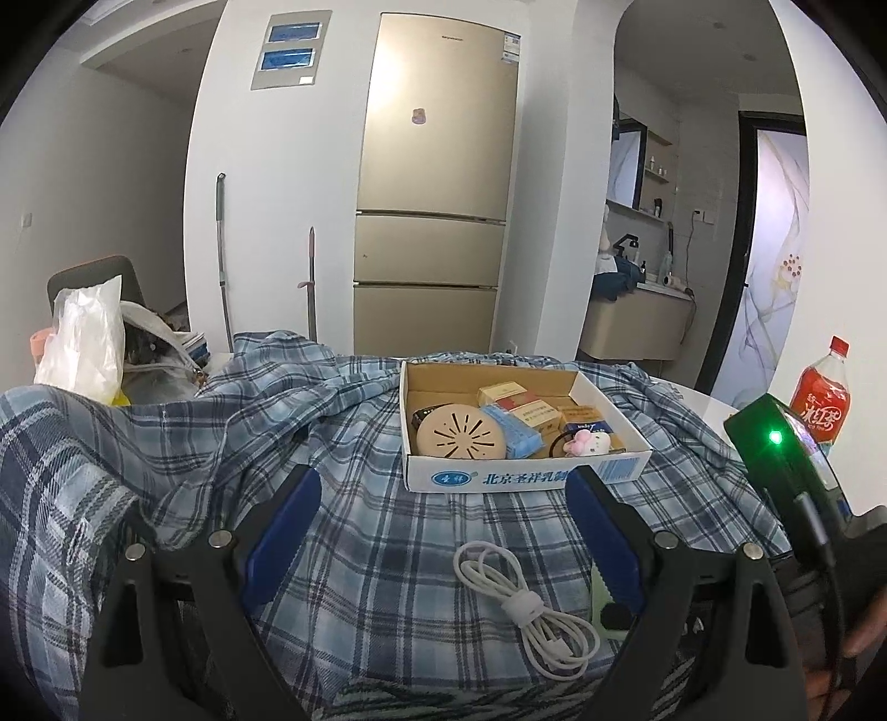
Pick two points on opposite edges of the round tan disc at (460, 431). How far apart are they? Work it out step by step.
Physical size ≈ 7.8 cm
Opposite edges: (417, 431), (501, 431)
Apparent size = 501 − 417 = 84 px
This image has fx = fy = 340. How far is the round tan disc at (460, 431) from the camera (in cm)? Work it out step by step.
Depth = focal length × physical size ÷ apparent size = 340 × 7.8 ÷ 84 = 31.6 cm
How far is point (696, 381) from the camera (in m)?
1.747
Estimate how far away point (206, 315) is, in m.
1.439
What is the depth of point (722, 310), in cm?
151.8
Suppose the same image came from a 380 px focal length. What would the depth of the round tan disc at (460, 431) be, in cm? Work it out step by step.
Depth = focal length × physical size ÷ apparent size = 380 × 7.8 ÷ 84 = 35.3 cm
